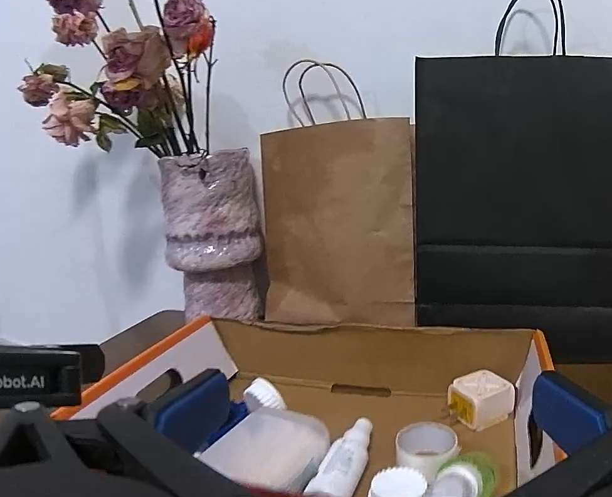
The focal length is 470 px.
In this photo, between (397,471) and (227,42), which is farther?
(227,42)

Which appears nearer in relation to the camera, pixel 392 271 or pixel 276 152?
pixel 392 271

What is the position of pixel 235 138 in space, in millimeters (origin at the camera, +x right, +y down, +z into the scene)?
(-107, -162, 672)

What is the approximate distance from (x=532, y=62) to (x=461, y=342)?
0.954 feet

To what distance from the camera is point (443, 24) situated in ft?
1.726

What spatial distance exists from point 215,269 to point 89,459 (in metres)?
0.515

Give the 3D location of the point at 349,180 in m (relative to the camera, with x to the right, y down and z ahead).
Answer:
(0.051, -0.081, 0.553)

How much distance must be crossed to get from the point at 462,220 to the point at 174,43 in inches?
14.52

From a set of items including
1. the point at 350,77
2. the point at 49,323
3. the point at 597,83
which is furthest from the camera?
the point at 49,323

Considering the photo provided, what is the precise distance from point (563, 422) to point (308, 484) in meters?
0.215

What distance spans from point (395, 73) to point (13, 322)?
3.578 ft

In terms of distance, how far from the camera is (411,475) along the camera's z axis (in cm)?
28.1

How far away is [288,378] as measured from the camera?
469mm

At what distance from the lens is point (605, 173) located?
39.0 centimetres

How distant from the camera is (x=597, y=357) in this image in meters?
0.421

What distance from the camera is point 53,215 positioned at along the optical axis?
883mm

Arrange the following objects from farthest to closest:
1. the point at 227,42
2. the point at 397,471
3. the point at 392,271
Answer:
the point at 227,42, the point at 392,271, the point at 397,471

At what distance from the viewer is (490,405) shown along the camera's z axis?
343mm

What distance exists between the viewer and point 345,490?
26.8cm

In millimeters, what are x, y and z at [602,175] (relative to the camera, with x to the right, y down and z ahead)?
(290, -77, 392)

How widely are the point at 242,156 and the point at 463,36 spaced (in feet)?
1.049

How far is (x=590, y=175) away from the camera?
1.306ft

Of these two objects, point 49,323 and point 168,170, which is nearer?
point 168,170
